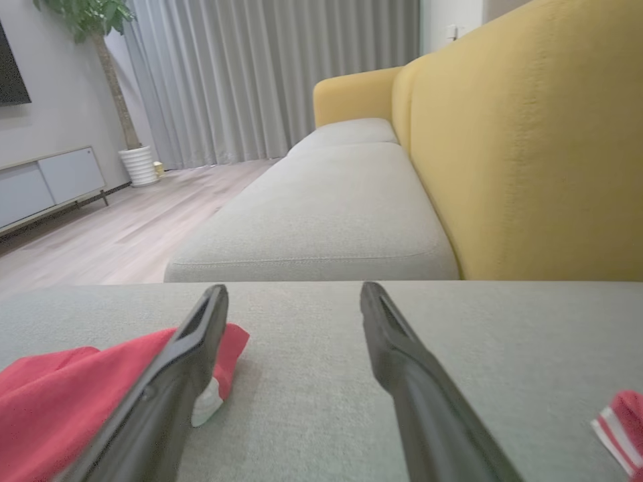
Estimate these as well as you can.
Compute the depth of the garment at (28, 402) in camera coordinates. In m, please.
0.159m
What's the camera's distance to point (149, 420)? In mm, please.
57mm
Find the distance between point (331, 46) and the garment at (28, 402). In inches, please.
147.6in
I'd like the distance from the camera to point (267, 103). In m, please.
3.591m
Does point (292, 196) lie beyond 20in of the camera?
Yes
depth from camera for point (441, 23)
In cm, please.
231.2cm
